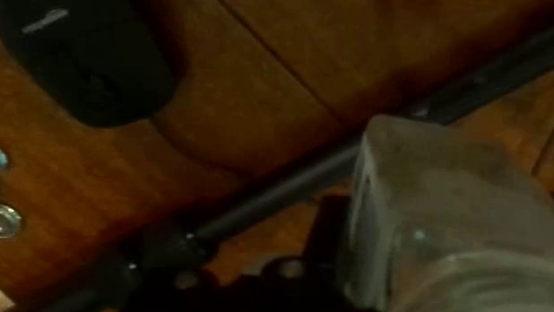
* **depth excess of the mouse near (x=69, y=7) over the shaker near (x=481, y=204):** 13.0 centimeters.
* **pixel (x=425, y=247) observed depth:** 12.0 centimeters.
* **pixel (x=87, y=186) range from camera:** 35.0 centimeters.
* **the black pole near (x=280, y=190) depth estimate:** 30.5 centimeters.
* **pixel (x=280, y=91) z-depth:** 30.3 centimeters.
